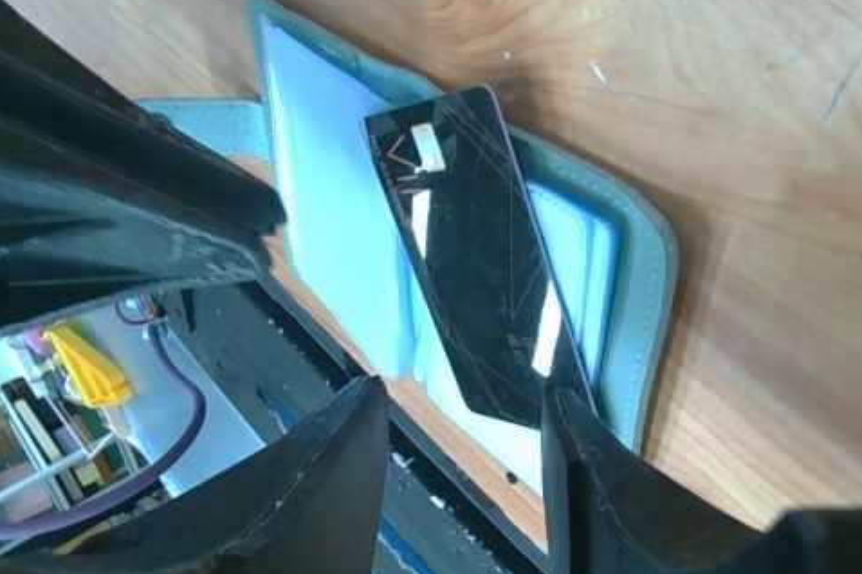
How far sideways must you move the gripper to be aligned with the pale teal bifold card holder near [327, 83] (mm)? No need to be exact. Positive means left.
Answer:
39
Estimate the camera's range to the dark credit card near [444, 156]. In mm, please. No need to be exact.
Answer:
172
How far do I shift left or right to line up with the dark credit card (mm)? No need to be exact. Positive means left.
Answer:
5
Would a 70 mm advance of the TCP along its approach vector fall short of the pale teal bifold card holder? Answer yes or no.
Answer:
Yes.
